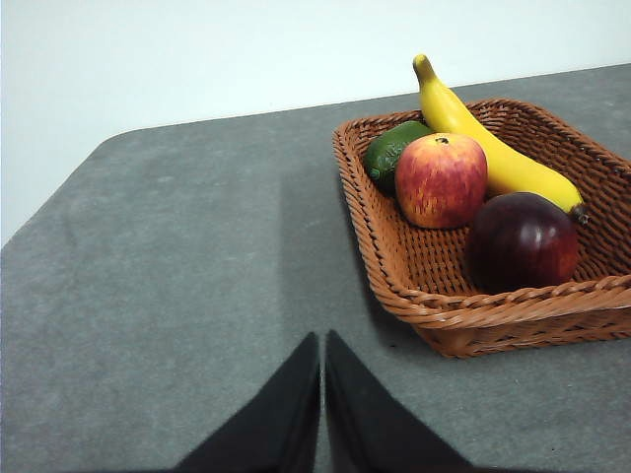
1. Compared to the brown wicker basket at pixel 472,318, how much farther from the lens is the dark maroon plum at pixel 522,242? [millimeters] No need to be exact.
Close to 51mm.
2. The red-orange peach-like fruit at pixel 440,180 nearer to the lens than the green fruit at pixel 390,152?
Yes.
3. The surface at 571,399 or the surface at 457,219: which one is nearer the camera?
Pretty sure it's the surface at 571,399.
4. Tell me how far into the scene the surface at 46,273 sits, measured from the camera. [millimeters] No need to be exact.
Somewhere near 377mm.
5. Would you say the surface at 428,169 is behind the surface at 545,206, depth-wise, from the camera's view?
Yes.
